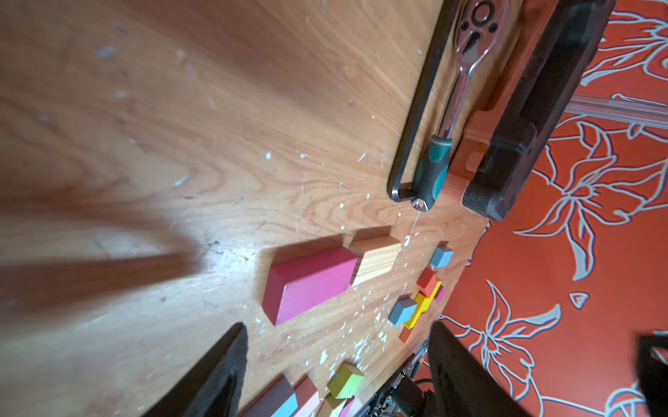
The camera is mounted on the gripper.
(1) farther from camera: the spot at (x=408, y=144) or the spot at (x=159, y=121)?
Solution: The spot at (x=408, y=144)
(2) Is it the case that the spot at (x=347, y=220) is closer to the camera than the spot at (x=378, y=92)? (yes/no)
Solution: No
(3) Between the spot at (x=528, y=352) and the spot at (x=159, y=121), how far is it? Answer in millimeters.
Solution: Approx. 937 millimetres
(4) What distance is there between the spot at (x=351, y=253) and the spot at (x=459, y=200)? Answer in millimeters.
Solution: Approx. 149 millimetres
(5) Which is nearer in depth, the spot at (x=459, y=200) or the spot at (x=528, y=352)?
Solution: The spot at (x=459, y=200)
(6) Where along the depth axis is the spot at (x=351, y=253), counting from the camera? Answer in millimeters.
Solution: Approx. 162 millimetres
